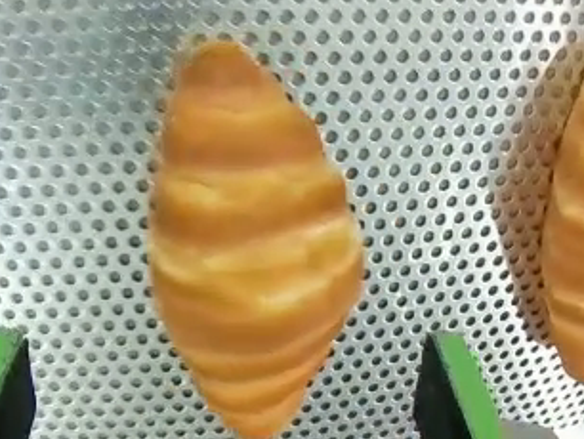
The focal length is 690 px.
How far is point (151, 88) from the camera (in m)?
0.22
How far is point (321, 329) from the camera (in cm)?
20.8
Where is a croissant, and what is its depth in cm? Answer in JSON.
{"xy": [254, 247], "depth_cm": 19.4}
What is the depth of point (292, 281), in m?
0.20
